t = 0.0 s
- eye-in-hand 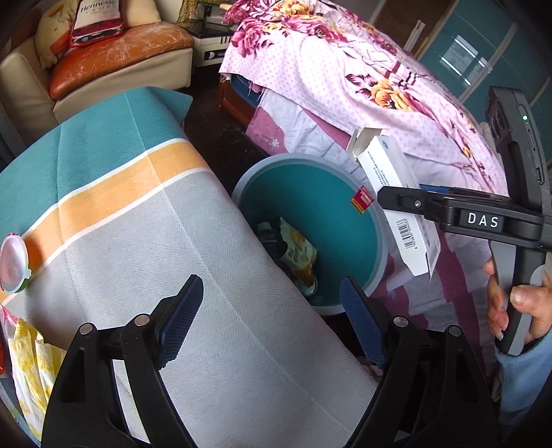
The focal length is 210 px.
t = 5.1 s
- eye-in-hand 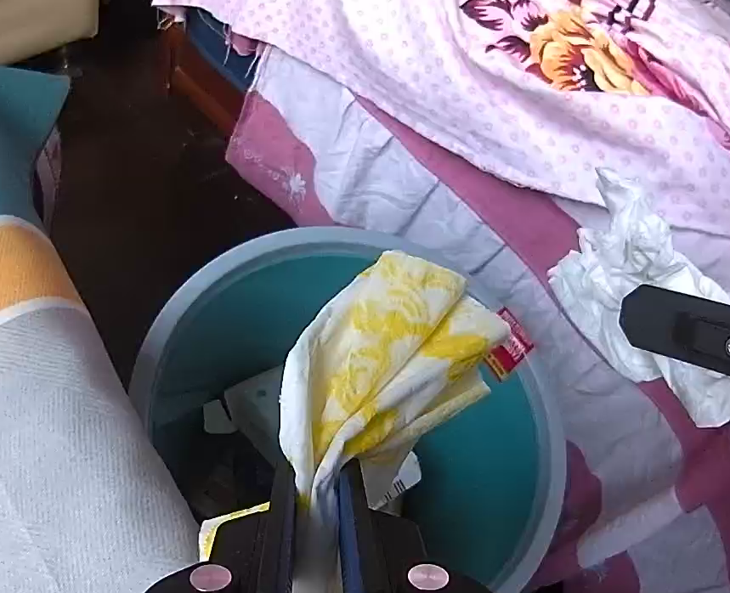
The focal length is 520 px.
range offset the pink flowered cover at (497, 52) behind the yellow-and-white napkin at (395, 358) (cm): 18.8
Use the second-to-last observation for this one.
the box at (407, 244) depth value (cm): 15.1
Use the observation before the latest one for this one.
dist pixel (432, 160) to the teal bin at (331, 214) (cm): 21.9
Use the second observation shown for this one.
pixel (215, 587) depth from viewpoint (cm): 7.0
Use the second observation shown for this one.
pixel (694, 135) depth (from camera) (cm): 27.4
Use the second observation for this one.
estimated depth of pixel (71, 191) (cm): 84.2
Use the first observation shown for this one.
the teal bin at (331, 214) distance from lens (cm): 39.1
